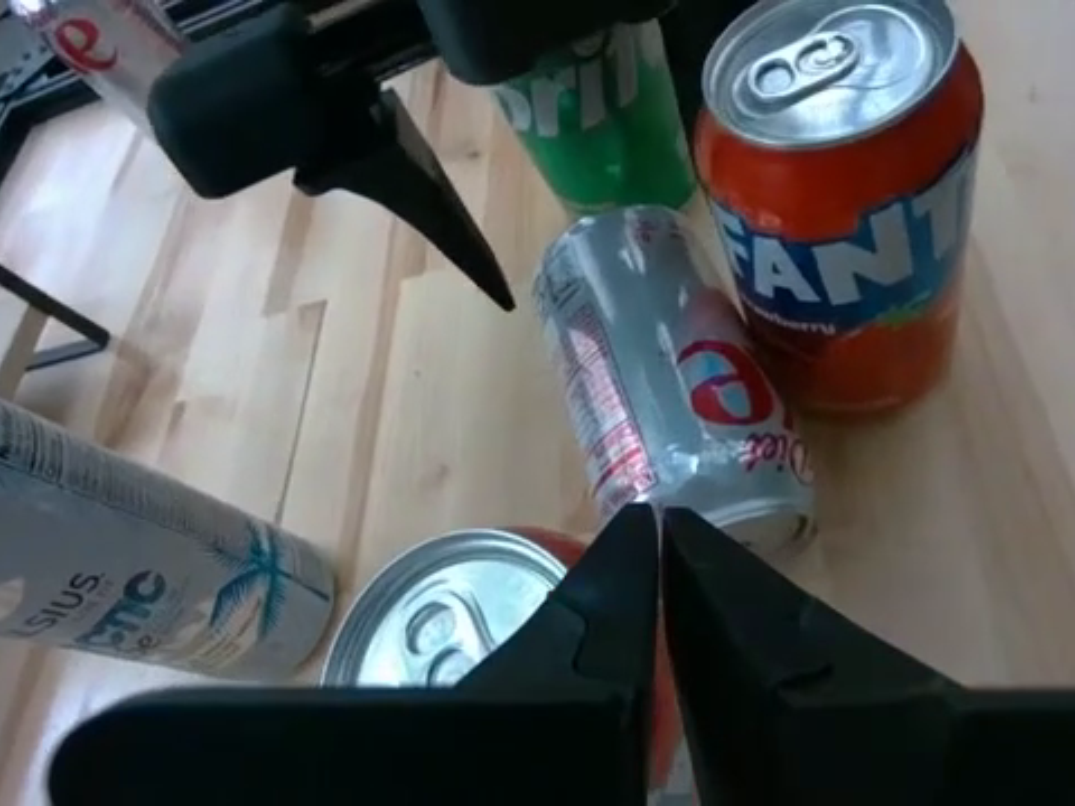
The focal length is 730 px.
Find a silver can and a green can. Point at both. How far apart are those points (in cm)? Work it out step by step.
Silver can: at (43, 545), depth ≈ 18.8 cm
Green can: at (592, 113), depth ≈ 25.6 cm
Offset across the image ≈ 20.1 cm
Depth offset = 25.6 − 18.8 = 6.8 cm
Total distance = √(offset across the image² + depth offset²) = √(20.1² + 6.8²) = 21.2 cm
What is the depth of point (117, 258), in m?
0.463
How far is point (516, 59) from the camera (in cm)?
12.8
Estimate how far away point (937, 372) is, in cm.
23.1
